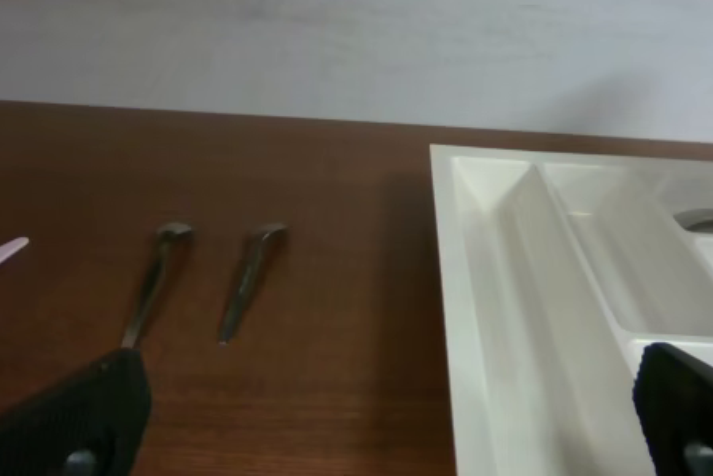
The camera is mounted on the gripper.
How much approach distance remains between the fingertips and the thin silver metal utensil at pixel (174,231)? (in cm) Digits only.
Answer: 28.1
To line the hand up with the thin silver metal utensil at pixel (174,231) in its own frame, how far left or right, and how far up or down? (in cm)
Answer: 17.6 to the left, 13.6 down
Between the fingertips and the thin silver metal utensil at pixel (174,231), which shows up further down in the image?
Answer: the fingertips
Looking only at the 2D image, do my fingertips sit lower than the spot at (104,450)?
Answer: no
